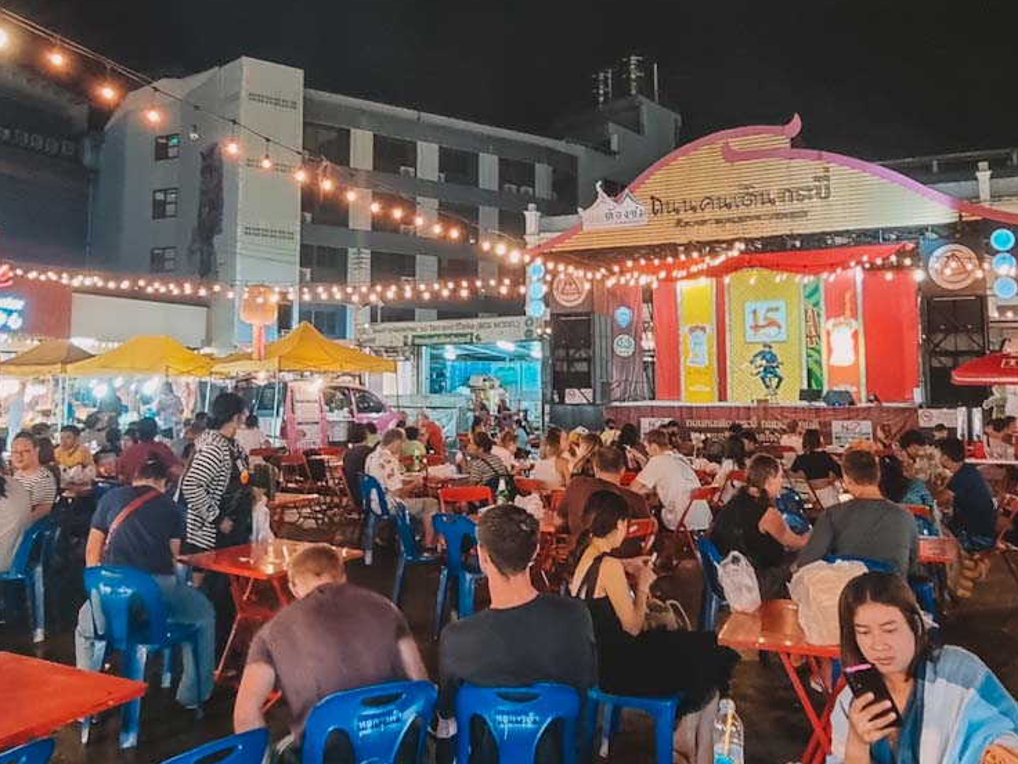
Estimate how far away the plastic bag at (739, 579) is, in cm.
428.3
